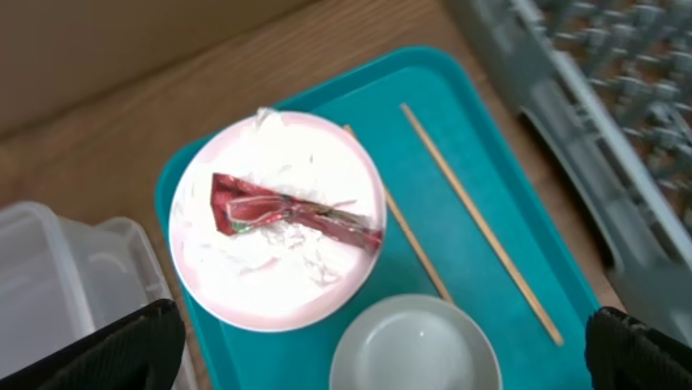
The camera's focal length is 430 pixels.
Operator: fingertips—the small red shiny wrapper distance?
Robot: About 249 mm from the small red shiny wrapper.
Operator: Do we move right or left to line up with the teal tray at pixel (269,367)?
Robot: left
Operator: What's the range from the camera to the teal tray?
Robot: Roughly 348 mm from the viewpoint.
